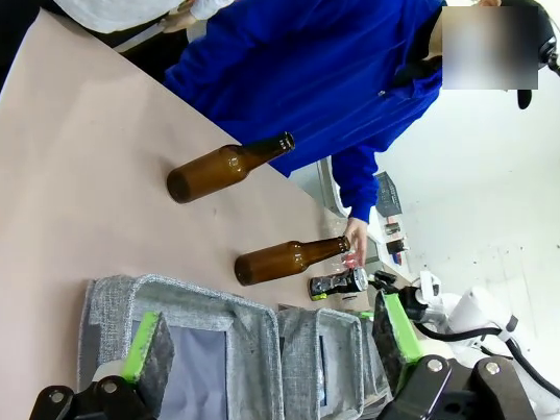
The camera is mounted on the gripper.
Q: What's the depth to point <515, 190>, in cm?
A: 319.3 centimetres
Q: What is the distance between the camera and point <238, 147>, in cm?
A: 48.7 centimetres
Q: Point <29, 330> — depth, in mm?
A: 284 millimetres
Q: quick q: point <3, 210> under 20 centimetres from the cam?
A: No
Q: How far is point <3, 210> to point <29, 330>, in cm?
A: 11.9 centimetres
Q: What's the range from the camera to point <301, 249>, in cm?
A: 58.2 centimetres
